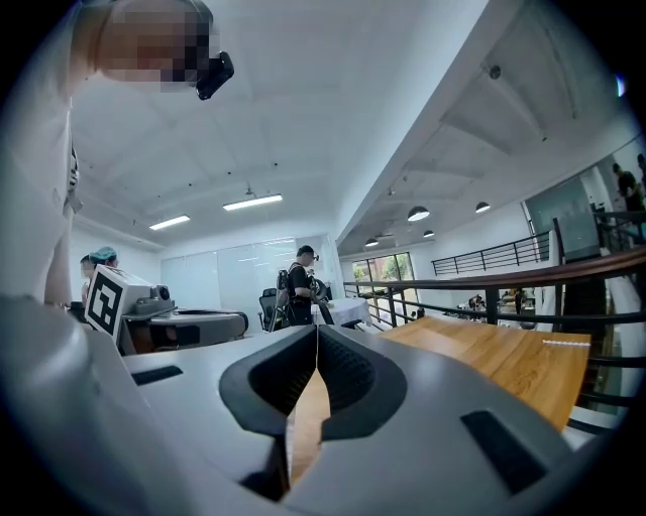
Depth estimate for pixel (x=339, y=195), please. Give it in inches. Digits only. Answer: 124.2
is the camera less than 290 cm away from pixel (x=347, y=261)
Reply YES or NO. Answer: NO
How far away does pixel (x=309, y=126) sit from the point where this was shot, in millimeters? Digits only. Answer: 2250
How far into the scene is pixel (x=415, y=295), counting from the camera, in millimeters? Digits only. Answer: 7455
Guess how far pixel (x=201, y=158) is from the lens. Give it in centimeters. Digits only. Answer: 229.1
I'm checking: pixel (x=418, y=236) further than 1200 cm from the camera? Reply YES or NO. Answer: NO
